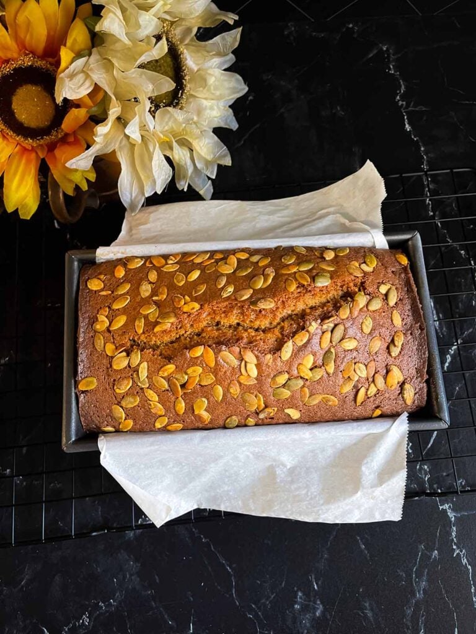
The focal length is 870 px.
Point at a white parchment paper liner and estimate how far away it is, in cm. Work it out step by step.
Position in the image: (266, 451)
Edges: (261, 202), (266, 514)
Size in pixels = sqrt((266 - 261)**2 + (514 - 202)**2) = 312 px
True size ~ 20.9 cm
Depth = focal length * true size / size in pixels = 870 * 20.9 / 312 = 58.3 cm
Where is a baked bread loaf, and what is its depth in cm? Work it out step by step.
Position in the image: (247, 340)
Edges: (80, 347), (423, 329)
Size in pixels = sqrt((423 - 80)**2 + (347 - 329)**2) = 343 px
True size ~ 22.4 cm
Depth = focal length * true size / size in pixels = 870 * 22.4 / 343 = 56.8 cm
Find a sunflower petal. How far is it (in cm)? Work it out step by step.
Position in the image: (22, 182)
Edges: (21, 217), (22, 146)
Size in pixels = sqrt((22 - 21)**2 + (217 - 146)**2) = 71 px
True size ~ 4.4 cm
Depth = focal length * true size / size in pixels = 870 * 4.4 / 71 = 53.9 cm
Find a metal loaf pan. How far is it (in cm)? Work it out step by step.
Position in the image: (71, 314)
Edges: (64, 358), (436, 339)
Size in pixels = sqrt((436 - 64)**2 + (358 - 339)**2) = 372 px
True size ~ 24.4 cm
Depth = focal length * true size / size in pixels = 870 * 24.4 / 372 = 57.1 cm
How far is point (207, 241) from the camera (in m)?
0.610
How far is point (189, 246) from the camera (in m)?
0.601
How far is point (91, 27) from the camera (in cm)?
51.8
